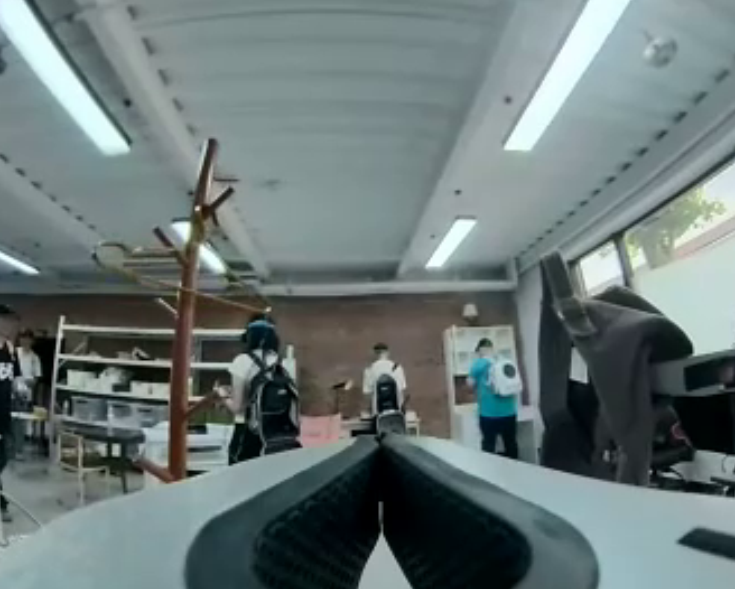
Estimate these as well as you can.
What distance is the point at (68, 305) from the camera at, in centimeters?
~440.7 cm
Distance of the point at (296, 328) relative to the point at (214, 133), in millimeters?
~3015 mm
